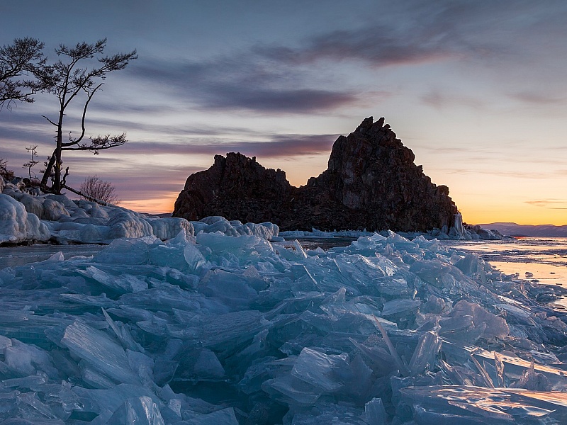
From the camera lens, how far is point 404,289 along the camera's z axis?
109 inches

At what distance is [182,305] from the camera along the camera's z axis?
8.07 ft

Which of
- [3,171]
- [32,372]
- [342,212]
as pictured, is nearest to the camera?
[32,372]

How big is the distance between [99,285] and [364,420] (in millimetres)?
1933

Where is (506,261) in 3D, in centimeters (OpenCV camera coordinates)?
(614, 134, 1146)

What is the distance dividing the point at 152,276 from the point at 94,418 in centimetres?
178

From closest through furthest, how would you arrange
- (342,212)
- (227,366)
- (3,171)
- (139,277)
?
(227,366)
(139,277)
(3,171)
(342,212)

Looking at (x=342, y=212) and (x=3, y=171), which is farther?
(x=342, y=212)

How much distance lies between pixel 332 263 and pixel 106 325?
1650 mm

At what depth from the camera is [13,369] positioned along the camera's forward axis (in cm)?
142

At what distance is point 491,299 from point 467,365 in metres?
2.16

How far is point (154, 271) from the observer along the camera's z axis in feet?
9.68

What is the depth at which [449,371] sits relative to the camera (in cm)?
155

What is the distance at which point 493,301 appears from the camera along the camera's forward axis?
365 cm

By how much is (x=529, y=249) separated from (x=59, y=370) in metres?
22.1

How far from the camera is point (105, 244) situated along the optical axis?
11586 mm

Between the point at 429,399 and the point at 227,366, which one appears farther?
the point at 227,366

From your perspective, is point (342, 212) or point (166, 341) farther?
point (342, 212)

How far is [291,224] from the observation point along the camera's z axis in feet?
240

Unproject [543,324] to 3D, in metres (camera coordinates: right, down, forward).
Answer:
(2.18, 0.94, 3.49)

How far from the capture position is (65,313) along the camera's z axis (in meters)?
2.17

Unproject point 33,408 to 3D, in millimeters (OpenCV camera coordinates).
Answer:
(-730, 573, 1217)

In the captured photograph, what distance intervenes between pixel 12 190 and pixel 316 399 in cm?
1513
